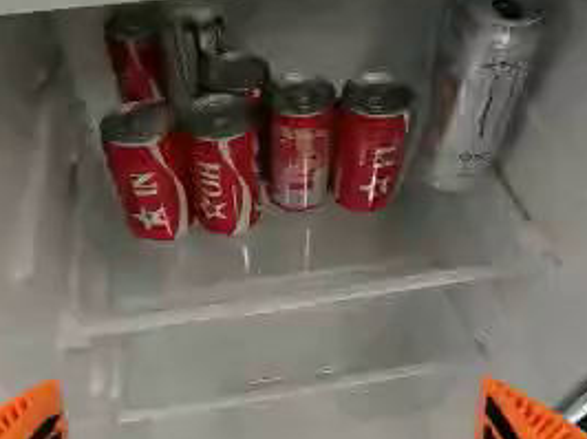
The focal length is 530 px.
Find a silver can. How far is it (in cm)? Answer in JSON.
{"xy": [493, 29], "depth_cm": 35.8}
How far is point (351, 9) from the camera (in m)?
0.52
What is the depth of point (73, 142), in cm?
49.2
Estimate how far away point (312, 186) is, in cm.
43.6
